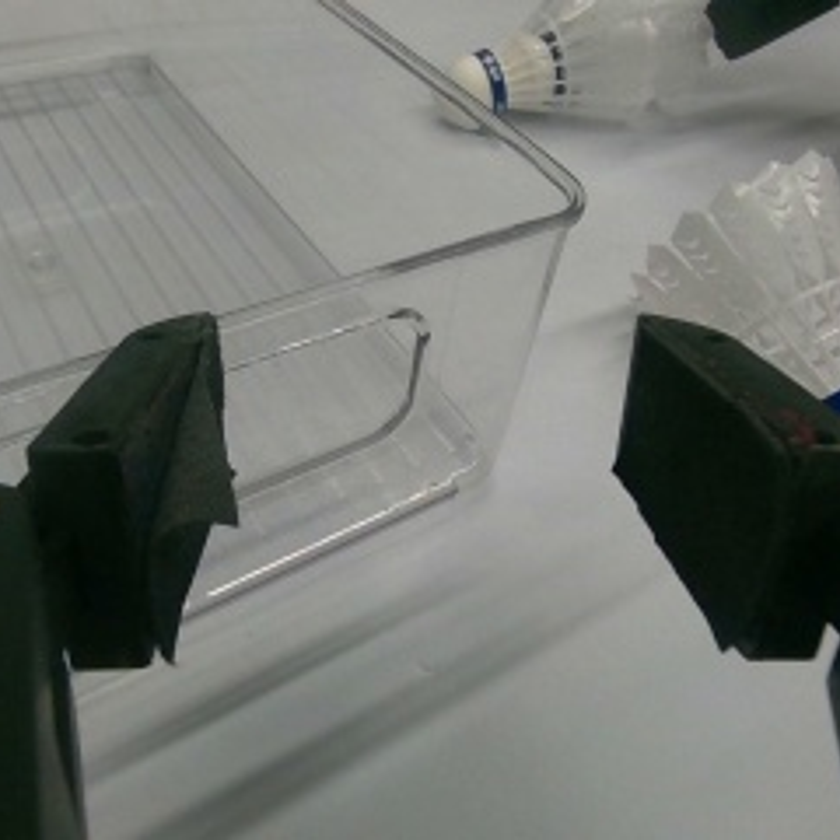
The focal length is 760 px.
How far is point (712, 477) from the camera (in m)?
0.09
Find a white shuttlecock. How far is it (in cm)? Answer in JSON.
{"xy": [596, 57], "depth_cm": 29.4}
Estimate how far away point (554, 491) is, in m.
0.19
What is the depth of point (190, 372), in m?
0.09
